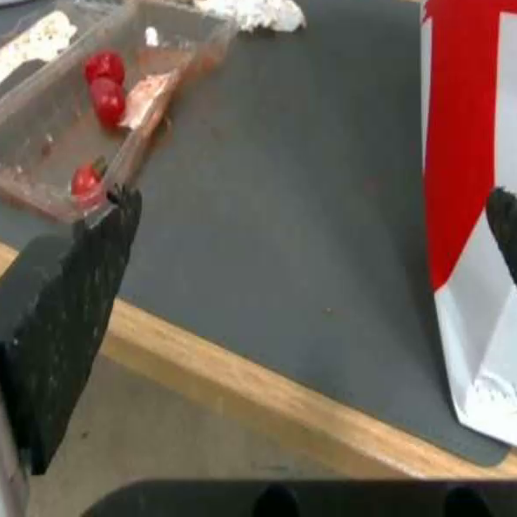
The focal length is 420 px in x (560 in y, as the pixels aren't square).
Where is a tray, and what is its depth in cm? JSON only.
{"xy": [26, 148], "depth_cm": 28.1}
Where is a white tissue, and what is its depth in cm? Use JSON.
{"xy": [246, 0], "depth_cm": 39.8}
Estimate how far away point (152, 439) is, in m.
0.886
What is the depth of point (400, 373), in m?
0.205
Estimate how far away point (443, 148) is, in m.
0.196
